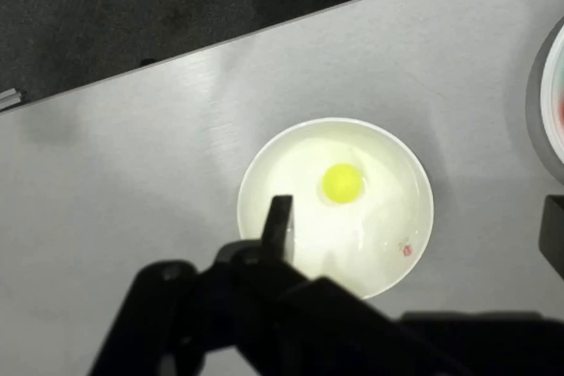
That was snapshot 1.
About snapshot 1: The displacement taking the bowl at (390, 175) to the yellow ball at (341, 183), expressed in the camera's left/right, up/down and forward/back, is 0.049 metres to the left, 0.007 metres down and 0.013 metres back.
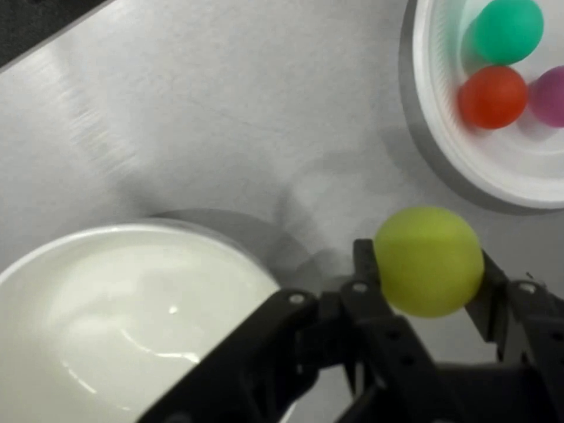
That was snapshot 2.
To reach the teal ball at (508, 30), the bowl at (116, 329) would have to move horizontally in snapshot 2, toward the right.
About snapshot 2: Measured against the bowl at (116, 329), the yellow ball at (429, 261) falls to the right in the image.
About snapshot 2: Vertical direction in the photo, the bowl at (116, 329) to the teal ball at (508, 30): up.
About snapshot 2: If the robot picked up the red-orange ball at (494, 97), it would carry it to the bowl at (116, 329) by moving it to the left in the frame.
